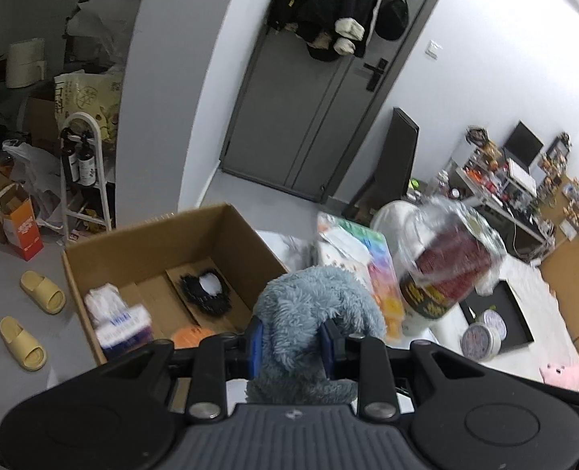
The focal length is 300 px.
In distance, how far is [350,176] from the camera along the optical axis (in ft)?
6.268

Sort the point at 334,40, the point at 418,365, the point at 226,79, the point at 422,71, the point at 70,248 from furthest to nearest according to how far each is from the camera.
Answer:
the point at 422,71
the point at 334,40
the point at 226,79
the point at 70,248
the point at 418,365

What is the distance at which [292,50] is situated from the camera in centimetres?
142.3

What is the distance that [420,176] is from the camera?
1871mm

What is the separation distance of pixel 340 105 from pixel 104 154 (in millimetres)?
1289

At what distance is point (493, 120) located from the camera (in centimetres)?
153.3

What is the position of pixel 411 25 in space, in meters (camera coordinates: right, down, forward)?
(0.661, -1.170, 1.253)

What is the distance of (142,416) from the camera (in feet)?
0.166

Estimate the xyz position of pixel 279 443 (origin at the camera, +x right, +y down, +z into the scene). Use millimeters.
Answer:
(-2, 39, 47)

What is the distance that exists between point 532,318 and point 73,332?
1.810 m

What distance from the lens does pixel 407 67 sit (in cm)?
143.2

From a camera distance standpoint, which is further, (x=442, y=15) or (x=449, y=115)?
(x=449, y=115)

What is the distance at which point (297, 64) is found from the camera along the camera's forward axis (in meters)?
1.478

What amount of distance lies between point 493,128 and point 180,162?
1.887 metres

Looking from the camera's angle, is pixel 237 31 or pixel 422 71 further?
pixel 422 71

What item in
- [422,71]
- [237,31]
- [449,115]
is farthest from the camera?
[449,115]

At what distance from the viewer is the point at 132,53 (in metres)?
0.632

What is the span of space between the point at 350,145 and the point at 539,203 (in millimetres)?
1632

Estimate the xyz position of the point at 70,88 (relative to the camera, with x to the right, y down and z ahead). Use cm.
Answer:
(-69.4, -47.9, 67.8)

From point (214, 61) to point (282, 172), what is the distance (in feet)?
4.025

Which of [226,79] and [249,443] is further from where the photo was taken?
[226,79]

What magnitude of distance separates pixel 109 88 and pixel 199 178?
61.1 cm

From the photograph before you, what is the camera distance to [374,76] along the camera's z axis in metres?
1.484
